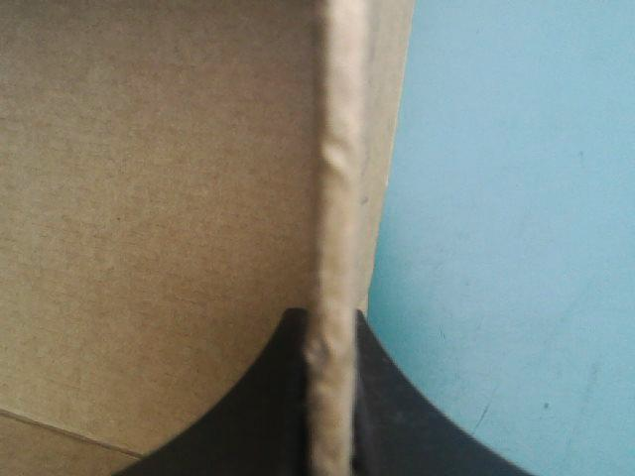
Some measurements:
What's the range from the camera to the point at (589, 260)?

Maybe 12.6 inches.

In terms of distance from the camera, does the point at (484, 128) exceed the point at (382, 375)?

Yes

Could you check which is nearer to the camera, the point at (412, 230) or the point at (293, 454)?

Pretty sure it's the point at (293, 454).

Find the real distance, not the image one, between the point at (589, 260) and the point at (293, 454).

That's roughly 12.3 inches.

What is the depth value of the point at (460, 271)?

That's 13.0 inches.

